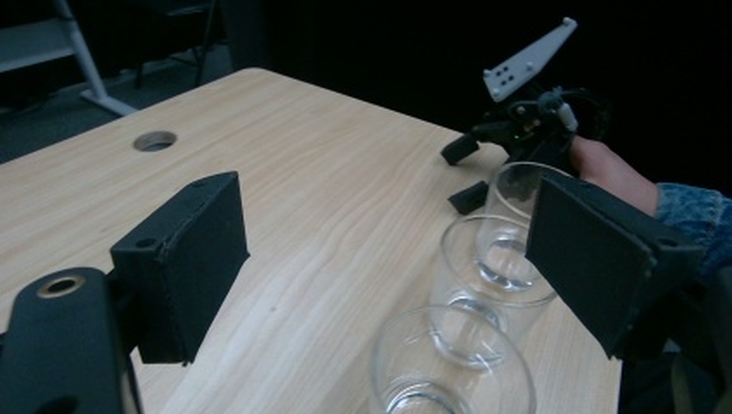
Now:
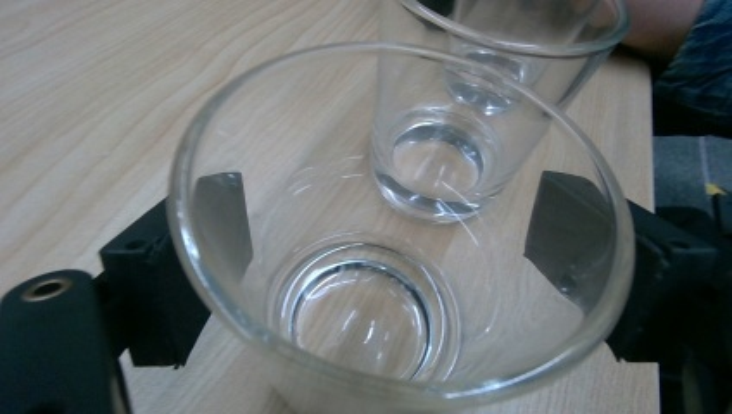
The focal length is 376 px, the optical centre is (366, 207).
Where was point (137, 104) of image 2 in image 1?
[286, 273]
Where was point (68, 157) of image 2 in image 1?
[252, 310]
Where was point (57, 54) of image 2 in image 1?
hidden
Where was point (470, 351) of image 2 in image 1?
out of view
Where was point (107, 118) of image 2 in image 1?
[270, 282]
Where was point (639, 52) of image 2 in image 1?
hidden
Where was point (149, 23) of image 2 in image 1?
[286, 209]
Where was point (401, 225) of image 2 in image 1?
[447, 370]
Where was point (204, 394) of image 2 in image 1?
out of view
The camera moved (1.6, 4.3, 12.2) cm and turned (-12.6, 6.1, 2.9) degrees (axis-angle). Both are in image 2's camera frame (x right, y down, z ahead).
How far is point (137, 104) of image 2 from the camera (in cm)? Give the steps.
Same point in image 1: (286, 273)
Lens distortion: small
With the camera's turn undone = (286, 273) rotated by (12.6, -6.1, -2.9) degrees = (246, 195)
Disparity in x = 246 − 137 = 109 px
Pixels from centre = 246 − 366 = -120 px
Depth = (focal length × move right − pixels from centre × move ahead) ÷ disparity = (376 × 1.6 − (-120) × 12.2) ÷ 109 = (601.6 − (-1464)) ÷ 109 = 2065.6 ÷ 109 = 19.0 cm
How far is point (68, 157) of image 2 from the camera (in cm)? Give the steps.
Same point in image 1: (252, 310)
Lens distortion: small
With the camera's turn undone = (252, 310) rotated by (12.6, -6.1, -2.9) degrees = (215, 234)
Disparity in x = 215 − 68 = 147 px
Pixels from centre = 215 − 366 = -151 px
Depth = (focal length × move right − pixels from centre × move ahead) ÷ disparity = (376 × 1.6 − (-151) × 12.2) ÷ 147 = (601.6 − (-1842.2)) ÷ 147 = 2443.8 ÷ 147 = 16.6 cm
